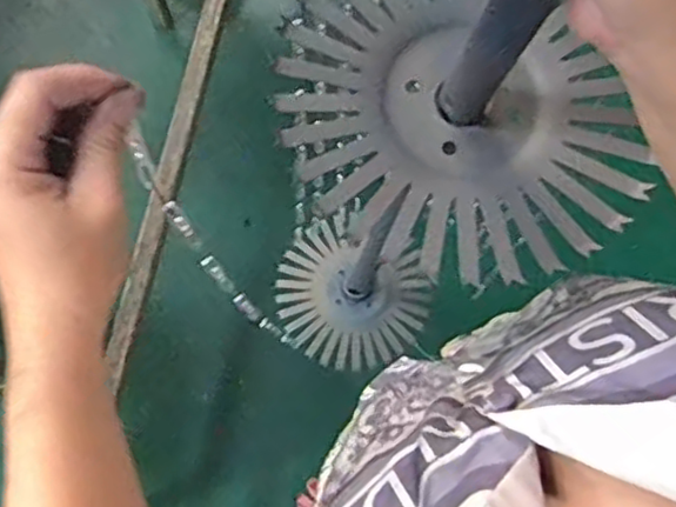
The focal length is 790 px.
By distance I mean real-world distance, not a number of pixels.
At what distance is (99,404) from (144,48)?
1801 millimetres

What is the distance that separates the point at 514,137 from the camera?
1.408ft

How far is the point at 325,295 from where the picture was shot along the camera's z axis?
103.6 centimetres

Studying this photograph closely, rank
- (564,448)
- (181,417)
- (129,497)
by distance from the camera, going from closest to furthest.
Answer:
(564,448) → (129,497) → (181,417)

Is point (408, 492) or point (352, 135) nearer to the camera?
point (408, 492)

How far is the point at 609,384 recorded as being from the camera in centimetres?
31.8

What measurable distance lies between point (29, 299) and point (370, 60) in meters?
0.214

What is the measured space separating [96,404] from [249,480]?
3.402ft

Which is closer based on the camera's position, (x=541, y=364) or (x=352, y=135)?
(x=541, y=364)

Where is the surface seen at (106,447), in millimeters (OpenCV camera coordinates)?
(-106, 89, 353)

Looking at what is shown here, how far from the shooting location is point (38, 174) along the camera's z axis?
1.046 ft

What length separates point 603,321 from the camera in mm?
350

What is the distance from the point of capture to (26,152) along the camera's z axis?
31.6 cm

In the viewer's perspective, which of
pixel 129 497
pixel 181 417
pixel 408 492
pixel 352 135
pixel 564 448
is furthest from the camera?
pixel 181 417

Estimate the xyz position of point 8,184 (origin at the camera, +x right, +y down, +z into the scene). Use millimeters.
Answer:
(-132, -28, 310)

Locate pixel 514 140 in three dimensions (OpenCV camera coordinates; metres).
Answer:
(0.094, -0.060, 0.428)

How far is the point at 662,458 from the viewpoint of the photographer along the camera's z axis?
0.876 feet

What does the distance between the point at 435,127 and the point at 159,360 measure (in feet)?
3.244

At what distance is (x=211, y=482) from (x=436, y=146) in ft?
3.337

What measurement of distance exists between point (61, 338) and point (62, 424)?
3.8cm

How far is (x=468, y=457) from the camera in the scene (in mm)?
313

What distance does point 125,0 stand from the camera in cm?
191.9
